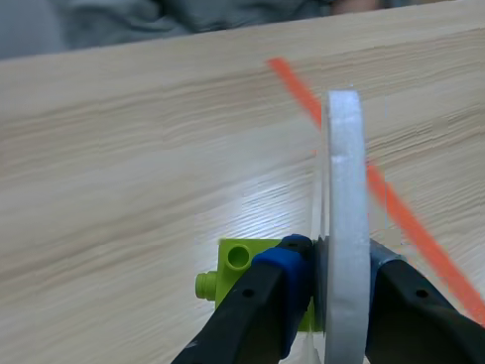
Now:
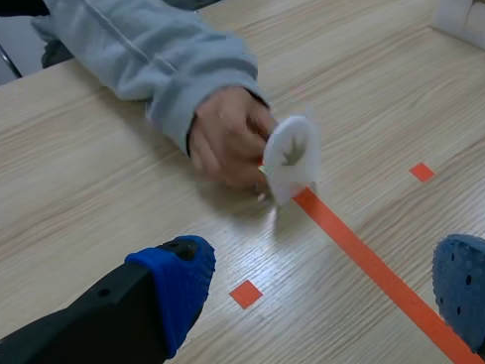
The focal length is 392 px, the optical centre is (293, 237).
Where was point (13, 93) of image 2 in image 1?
[90, 61]
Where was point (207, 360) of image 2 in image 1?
out of view
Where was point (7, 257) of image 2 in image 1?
[62, 281]
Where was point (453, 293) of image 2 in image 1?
on the gripper
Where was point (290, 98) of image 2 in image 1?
[422, 143]
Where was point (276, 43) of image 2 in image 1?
[401, 76]
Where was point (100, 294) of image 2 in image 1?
on the gripper
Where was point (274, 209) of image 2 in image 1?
hidden
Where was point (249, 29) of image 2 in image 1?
[370, 53]
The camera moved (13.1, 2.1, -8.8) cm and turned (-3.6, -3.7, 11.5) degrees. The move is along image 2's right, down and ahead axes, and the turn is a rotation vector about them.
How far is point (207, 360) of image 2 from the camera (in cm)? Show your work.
Match in image 1: out of view, so can't triangulate
Depth ≈ 29.8 cm
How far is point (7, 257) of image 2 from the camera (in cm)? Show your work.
Match in image 1: (62, 281)
Lens distortion: small
With the camera's turn undone = (62, 281) rotated by (3.6, 3.7, -11.5) degrees = (107, 296)
Parallax in x = 107 − 7 = 100 px
Pixels from centre = 107 − 293 = -186 px
Depth = (focal length × move right − pixels from centre × move ahead) / parallax = (392 × 13.1 − (-186) × (-8.8)) / 100 = (5135.2 − 1636.8) / 100 = 3498.4 / 100 = 35.0 cm
